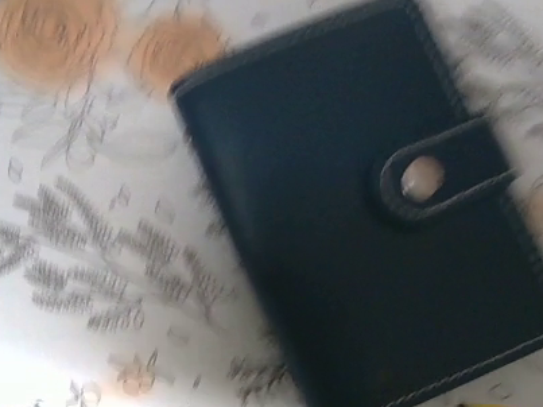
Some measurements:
How wide is the card holder where the fingers would close on it? Answer in a sentence.
Answer: In reality, the card holder is 3.0 inches wide.
What depth does the camera see the card holder at? Answer in a sentence.
Answer: From the lens, the card holder is about 5.4 inches away.
